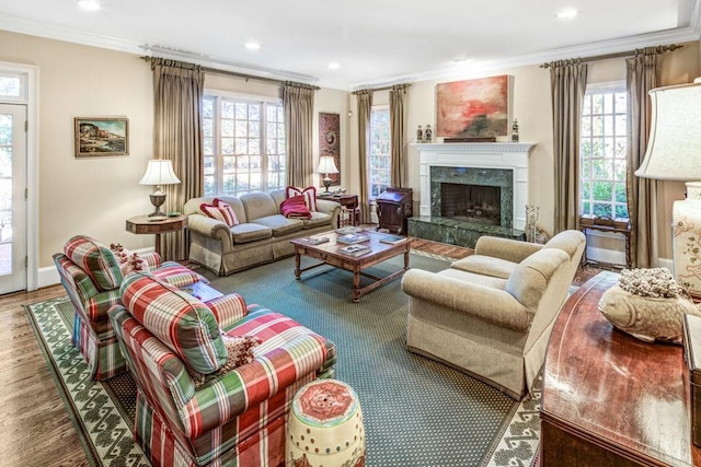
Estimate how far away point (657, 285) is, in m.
1.41
